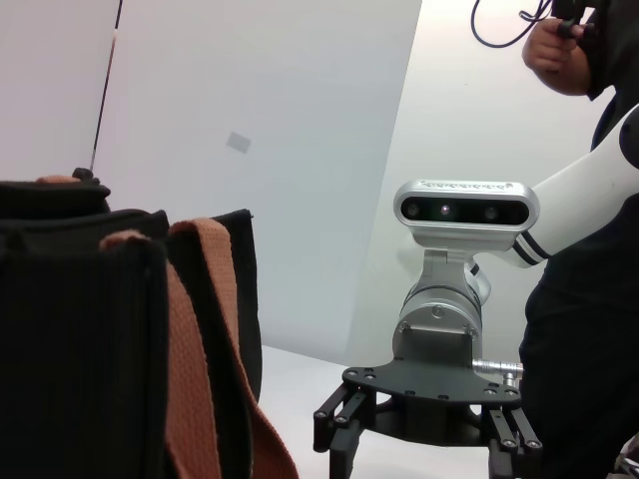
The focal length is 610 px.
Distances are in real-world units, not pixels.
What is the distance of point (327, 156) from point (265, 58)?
16.2 centimetres

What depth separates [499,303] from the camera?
5.772ft

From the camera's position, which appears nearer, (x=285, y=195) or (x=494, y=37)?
(x=285, y=195)

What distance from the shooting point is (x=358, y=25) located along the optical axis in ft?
2.748

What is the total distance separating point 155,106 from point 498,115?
116.0cm

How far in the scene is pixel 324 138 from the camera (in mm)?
856

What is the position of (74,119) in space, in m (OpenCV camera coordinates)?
(-0.324, -0.168, 0.834)

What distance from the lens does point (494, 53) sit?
5.678 feet

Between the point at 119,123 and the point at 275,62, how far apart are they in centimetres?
24.4

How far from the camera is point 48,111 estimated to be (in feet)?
2.545

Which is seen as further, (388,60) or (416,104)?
(416,104)

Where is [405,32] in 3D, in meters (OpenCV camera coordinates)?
(0.127, -0.287, 0.834)

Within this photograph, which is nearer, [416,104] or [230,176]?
[230,176]

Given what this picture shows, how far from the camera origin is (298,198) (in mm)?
868

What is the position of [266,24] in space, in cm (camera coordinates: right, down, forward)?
(-6.5, -30.3, 85.0)

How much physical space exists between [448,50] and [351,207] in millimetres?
1067

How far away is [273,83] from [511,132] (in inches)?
42.76

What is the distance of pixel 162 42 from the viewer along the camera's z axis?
0.871m

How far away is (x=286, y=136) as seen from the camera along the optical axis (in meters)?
0.862

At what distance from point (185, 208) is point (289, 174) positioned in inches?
6.32

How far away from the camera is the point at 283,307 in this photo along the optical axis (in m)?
0.880
